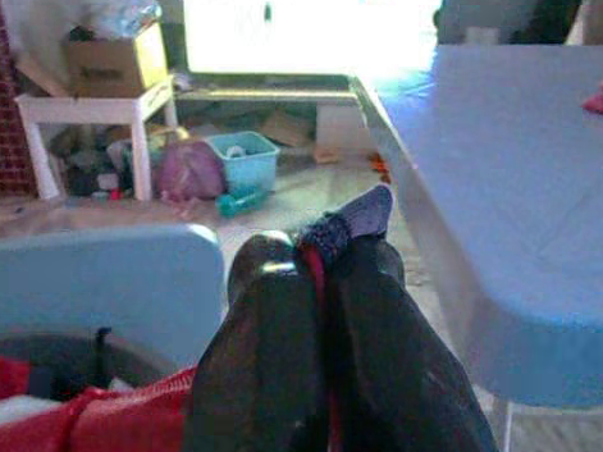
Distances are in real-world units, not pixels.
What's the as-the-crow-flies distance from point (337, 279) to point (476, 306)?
Approx. 191 mm.
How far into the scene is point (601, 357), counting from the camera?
Approx. 218 mm.
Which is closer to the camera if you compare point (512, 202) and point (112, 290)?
Point (512, 202).
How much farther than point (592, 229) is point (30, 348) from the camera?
Approx. 148 mm.
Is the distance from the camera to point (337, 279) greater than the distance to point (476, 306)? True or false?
False.
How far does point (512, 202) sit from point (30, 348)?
Approx. 399 mm.
